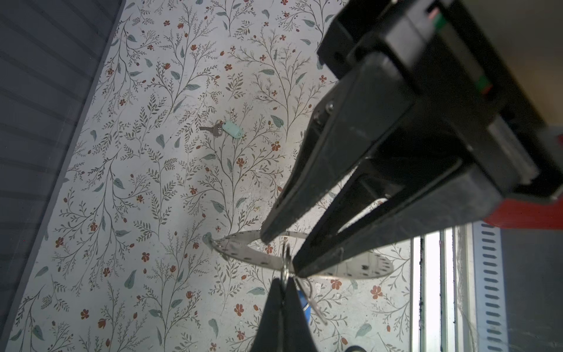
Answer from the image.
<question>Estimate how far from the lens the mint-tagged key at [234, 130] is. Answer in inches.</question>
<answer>16.0 in.</answer>
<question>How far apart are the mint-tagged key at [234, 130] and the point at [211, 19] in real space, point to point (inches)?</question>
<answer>11.1 in.</answer>
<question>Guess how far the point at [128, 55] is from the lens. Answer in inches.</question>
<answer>18.9 in.</answer>
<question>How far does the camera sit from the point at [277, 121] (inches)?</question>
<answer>15.7 in.</answer>
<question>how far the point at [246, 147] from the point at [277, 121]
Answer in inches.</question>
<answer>3.1 in.</answer>
